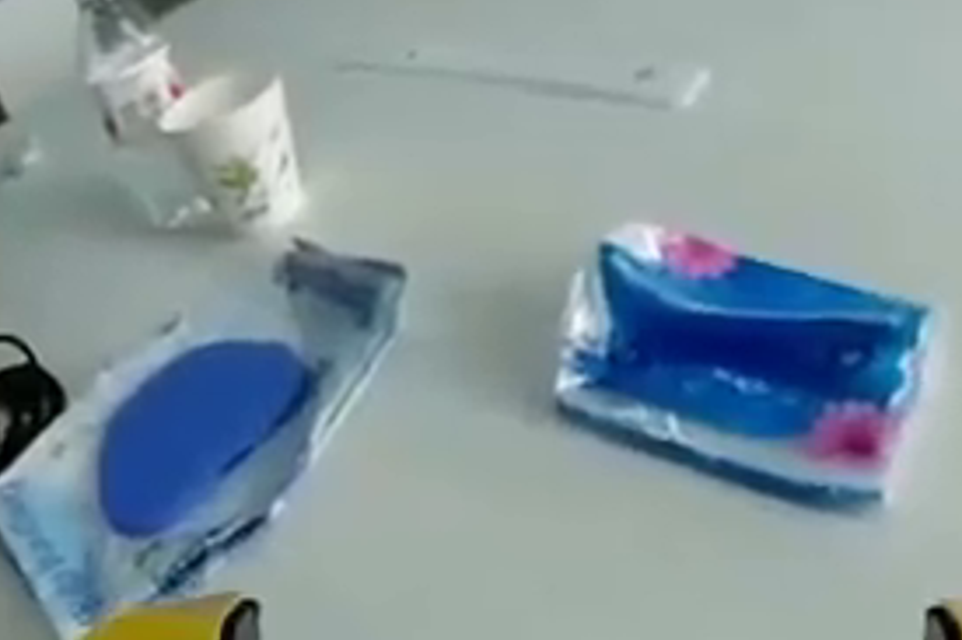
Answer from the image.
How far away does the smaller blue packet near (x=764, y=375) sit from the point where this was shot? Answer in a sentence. It's about 10.6 inches away.
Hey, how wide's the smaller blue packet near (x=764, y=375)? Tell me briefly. Roughly 5.3 inches.
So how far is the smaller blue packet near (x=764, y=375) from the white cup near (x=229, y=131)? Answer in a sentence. They're about 11.3 inches apart.
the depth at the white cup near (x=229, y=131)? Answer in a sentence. I'd say 13.8 inches.
